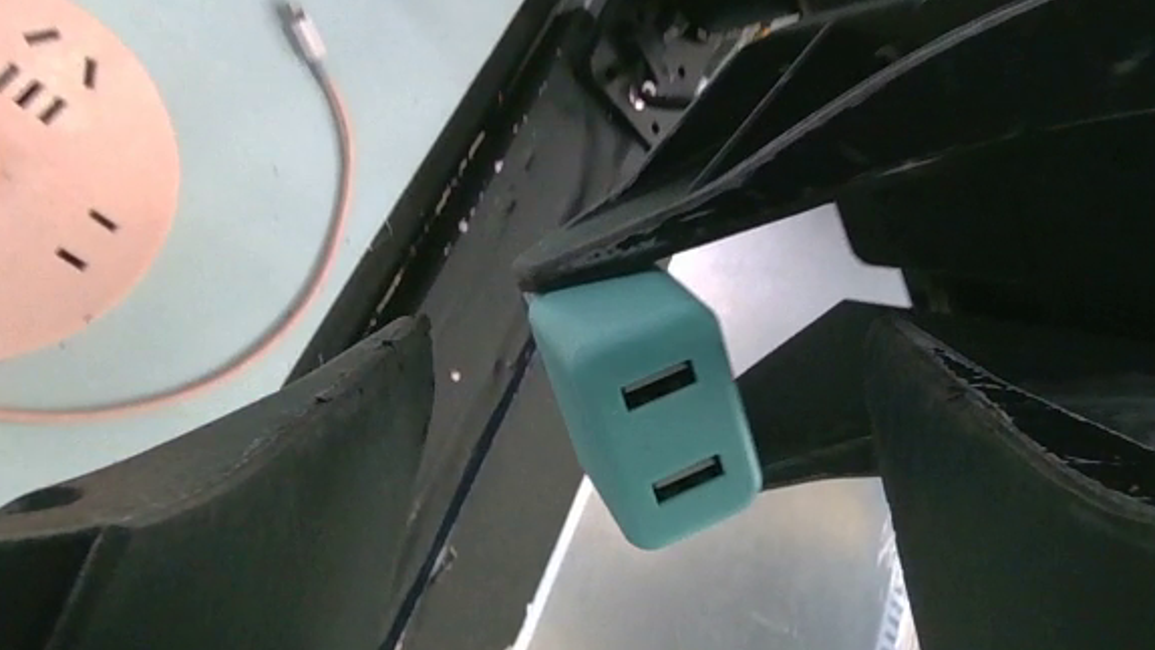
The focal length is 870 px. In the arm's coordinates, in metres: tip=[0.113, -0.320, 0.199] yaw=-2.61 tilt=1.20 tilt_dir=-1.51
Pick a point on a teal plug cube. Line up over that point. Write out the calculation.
Teal plug cube: at (622, 331)
Where the gripper would land: (646, 333)
Error right in the image ≈ -0.013 m
Error up in the image ≈ 0.000 m
Image right, in the arm's axes = (cos(yaw), sin(yaw)) = (cos(-2.61), sin(-2.61)) = (-0.862, -0.507)
Image up, in the arm's axes = (-sin(yaw), cos(yaw)) = (0.507, -0.862)
Move = error right × image right + error up × image up = -0.013 × (-0.862, -0.507) + 0.000 × (0.507, -0.862) = (0.011, 0.007) m
Target = tip + move = (0.113, -0.320) + (0.011, 0.007) = (0.124, -0.313) m
Distance to move = √(0.011² + 0.007²) = 0.013 m
Already lined up (within 0.02 m)? 0.013 < 0.02, so yes
